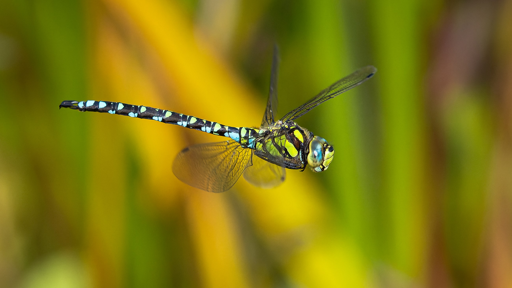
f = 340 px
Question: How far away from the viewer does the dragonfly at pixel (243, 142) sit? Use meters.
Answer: roughly 0.090 meters

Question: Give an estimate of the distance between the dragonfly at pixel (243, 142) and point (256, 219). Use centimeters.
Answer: roughly 2.9 centimeters

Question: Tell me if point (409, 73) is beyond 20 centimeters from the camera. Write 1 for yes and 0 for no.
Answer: 0

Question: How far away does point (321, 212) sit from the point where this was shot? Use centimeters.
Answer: roughly 10.5 centimeters

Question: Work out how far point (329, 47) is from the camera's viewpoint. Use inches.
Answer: roughly 4.1 inches

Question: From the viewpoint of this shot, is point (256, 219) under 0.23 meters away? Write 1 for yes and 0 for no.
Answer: 1

